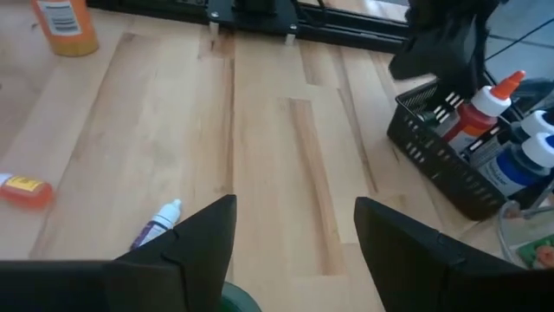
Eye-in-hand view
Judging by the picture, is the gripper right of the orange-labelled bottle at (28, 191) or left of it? right
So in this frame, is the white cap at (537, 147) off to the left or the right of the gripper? right
